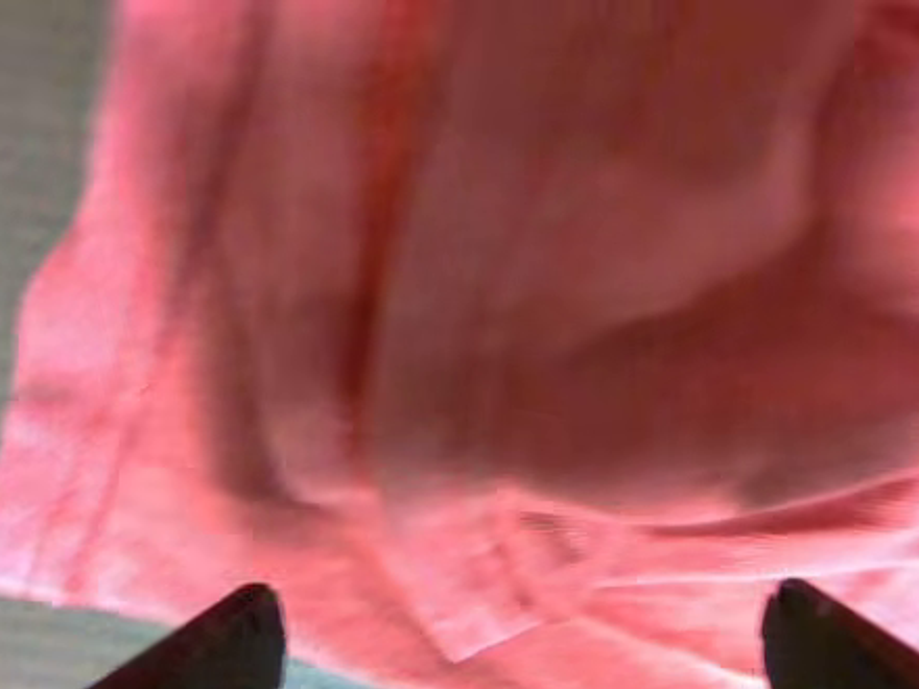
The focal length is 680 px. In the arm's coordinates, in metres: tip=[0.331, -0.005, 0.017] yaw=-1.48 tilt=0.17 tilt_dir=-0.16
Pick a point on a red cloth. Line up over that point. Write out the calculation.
Red cloth: pixel (577, 314)
Where the gripper would land: (513, 527)
Gap right in the picture ~ 0.011 m
Gap up in the picture ~ 0.038 m
Picture right, in the arm's axes = (cos(yaw), sin(yaw)) = (cos(-1.48), sin(-1.48)) = (0.091, -0.996)
Picture up, in the arm's axes = (-sin(yaw), cos(yaw)) = (0.996, 0.091)
Move = gap right * picture right + gap up * picture up = 0.011 * (0.091, -0.996) + 0.038 * (0.996, 0.091) = (0.039, -0.007) m
Goal = tip + move = (0.331, -0.005) + (0.039, -0.007) = (0.370, -0.012) m
Distance to move = sqrt(0.039**2 + (-0.007)**2) = 0.040 m
Lined up before moving (within 0.02 m)? 0.040 >= 0.02, so no
